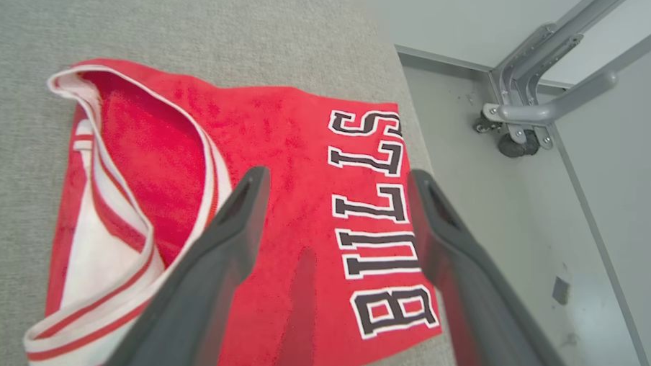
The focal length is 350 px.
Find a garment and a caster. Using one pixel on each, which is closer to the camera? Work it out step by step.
Garment: at (172, 133), depth ≈ 18.6 cm
Caster: at (514, 150), depth ≈ 75.5 cm
Depths: 18.6 < 75.5
Closer: garment
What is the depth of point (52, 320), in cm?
13.3
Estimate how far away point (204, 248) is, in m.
0.078
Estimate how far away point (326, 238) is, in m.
0.189
